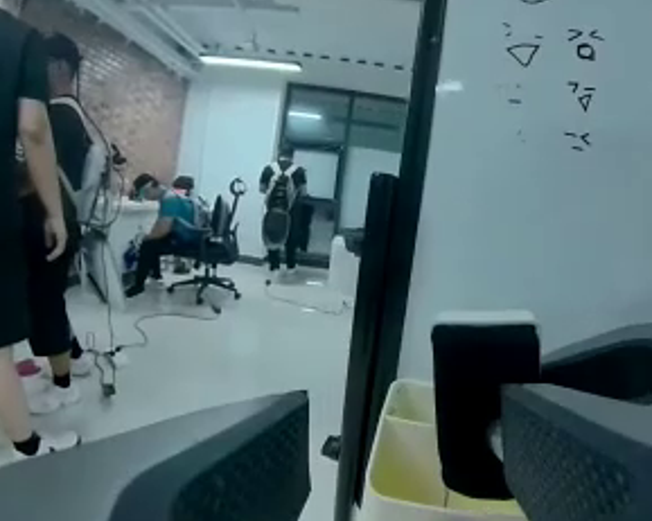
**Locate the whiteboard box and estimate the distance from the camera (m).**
(x=411, y=519), 0.18 meters

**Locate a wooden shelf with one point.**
I don't see a wooden shelf.

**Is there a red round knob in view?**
No

